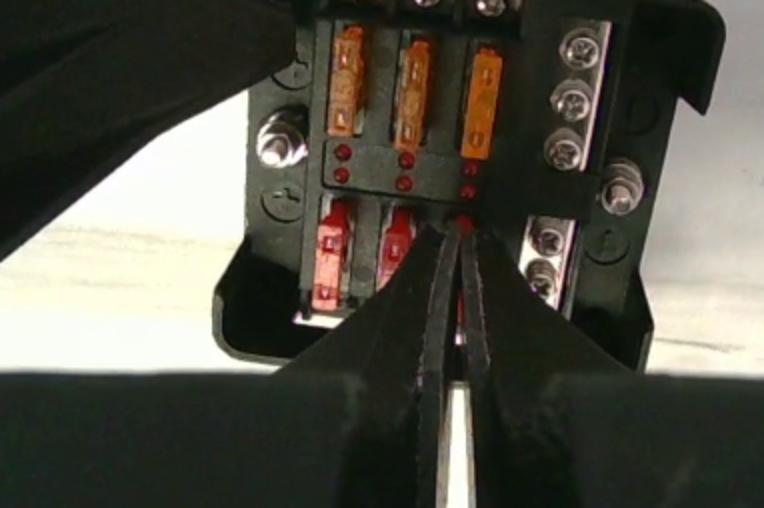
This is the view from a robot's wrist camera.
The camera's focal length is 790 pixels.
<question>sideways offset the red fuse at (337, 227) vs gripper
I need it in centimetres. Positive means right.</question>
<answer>-2.0</answer>
